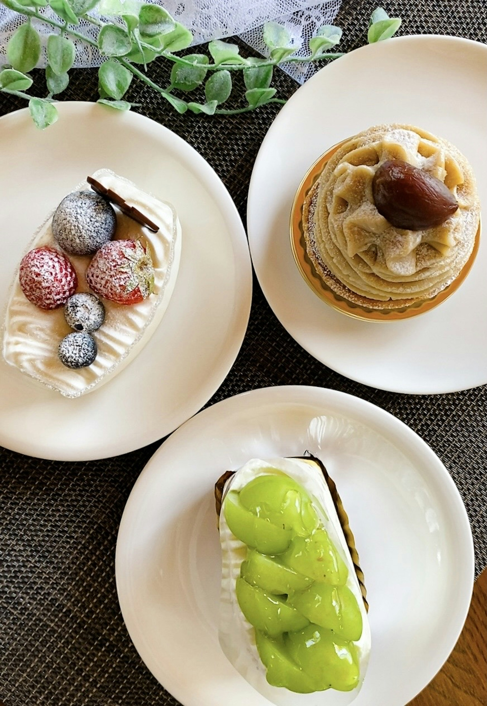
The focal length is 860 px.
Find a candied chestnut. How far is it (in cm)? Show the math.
Location: (411, 196)
Endpoints: (373, 178), (450, 215)
Apparent size = √((450 − 373)² + (215 − 178)²) = 85 px
Real size ≈ 3.1 cm
Depth = focal length × real size / apparent size = 860 × 3.1 / 85 = 31.4 cm
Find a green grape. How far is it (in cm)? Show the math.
Location: (280, 502)
Endpoints: (247, 484), (317, 523)
Apparent size = √((317 − 247)² + (523 − 484)²) = 80 px
Real size ≈ 3.1 cm
Depth = focal length × real size / apparent size = 860 × 3.1 / 80 = 33.3 cm
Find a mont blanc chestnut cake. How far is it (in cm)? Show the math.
Location: (391, 217)
Endpoints: (346, 299), (436, 137)
Apparent size = √((436 − 346)² + (299 − 137)²) = 185 px
Real size ≈ 7.2 cm
Depth = focal length × real size / apparent size = 860 × 7.2 / 185 = 33.5 cm
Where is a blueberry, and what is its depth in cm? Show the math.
Location: (83, 222)
Endpoints: (61, 246), (106, 200)
Apparent size = √((106 − 61)² + (246 − 200)²) = 64 px
Real size ≈ 2.6 cm
Depth = focal length × real size / apparent size = 860 × 2.6 / 64 = 34.9 cm
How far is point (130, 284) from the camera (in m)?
0.341
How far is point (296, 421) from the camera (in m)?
0.376
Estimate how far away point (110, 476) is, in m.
0.387
